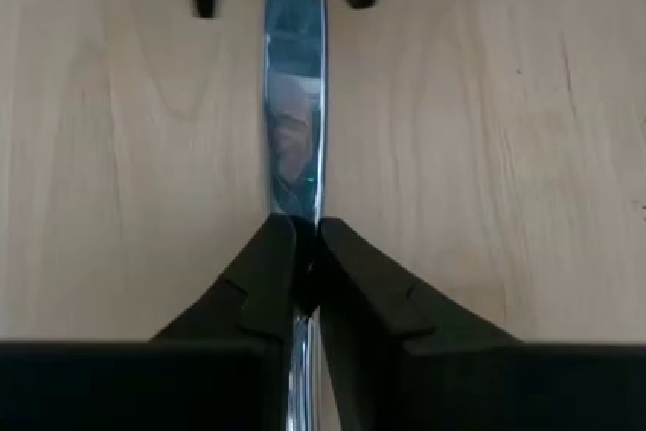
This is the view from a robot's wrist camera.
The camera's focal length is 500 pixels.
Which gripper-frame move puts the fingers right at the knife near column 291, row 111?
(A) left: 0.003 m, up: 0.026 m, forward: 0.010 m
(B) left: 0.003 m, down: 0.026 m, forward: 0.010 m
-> A
